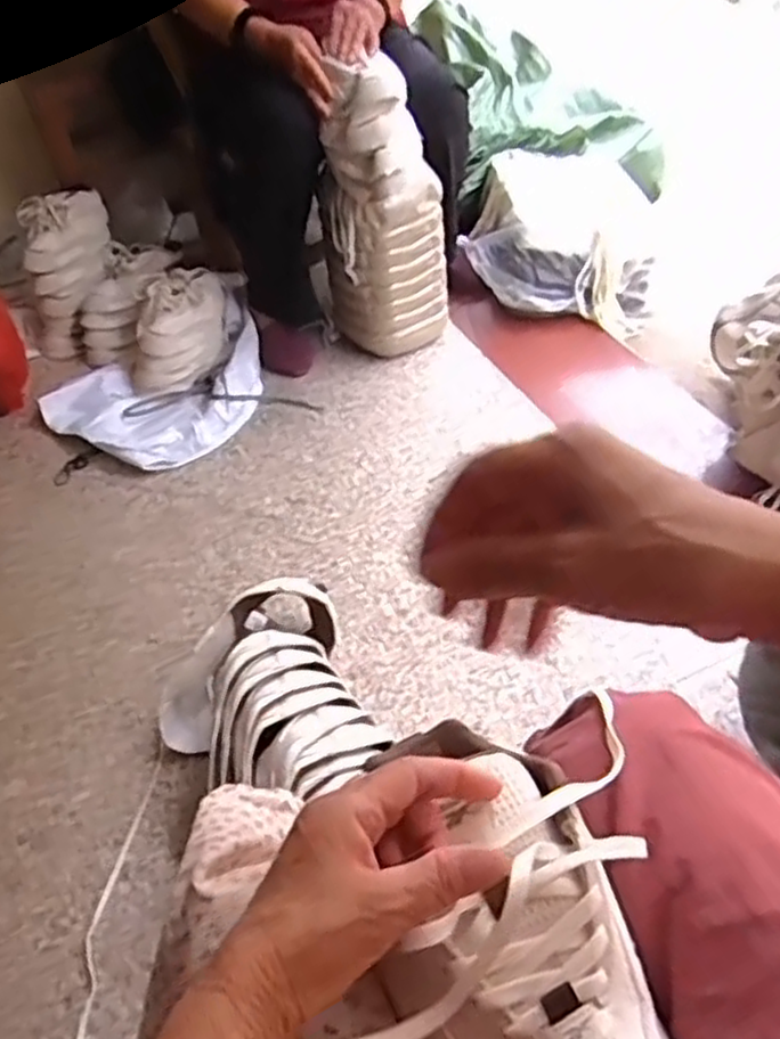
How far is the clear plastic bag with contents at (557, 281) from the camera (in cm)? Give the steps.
Opposite edges: (459, 245), (647, 293)
Physical size ~ 35.2 cm
Apparent size = sqrt((647 - 459)**2 + (293 - 245)**2) = 194 px
Focal length ~ 830 px
Distance = focal length * physical size / apparent size = 830 * 35.2 / 194 = 150.6 cm
